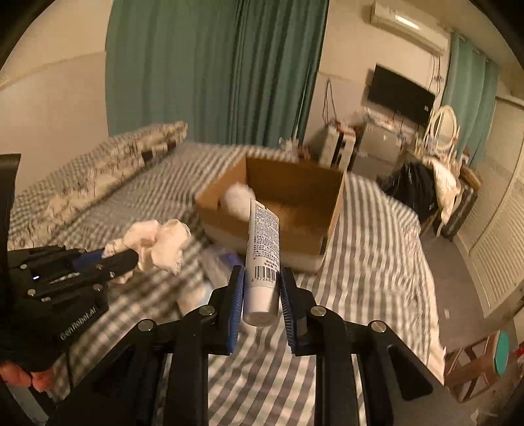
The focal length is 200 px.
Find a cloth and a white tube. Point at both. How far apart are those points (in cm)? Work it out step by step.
Cloth: at (373, 274), depth ≈ 28.0 cm
White tube: at (262, 258), depth ≈ 12.1 cm
Gap in the image plane ≈ 19.0 cm
Depth gap = 28.0 - 12.1 = 15.9 cm
Distance = sqrt(gap in the image plane^2 + depth gap^2) = sqrt(19.0^2 + 15.9^2) = 24.8 cm
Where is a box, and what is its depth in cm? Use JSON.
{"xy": [303, 194], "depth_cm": 43.6}
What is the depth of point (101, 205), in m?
0.440
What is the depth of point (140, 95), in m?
0.892
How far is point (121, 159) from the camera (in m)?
0.511
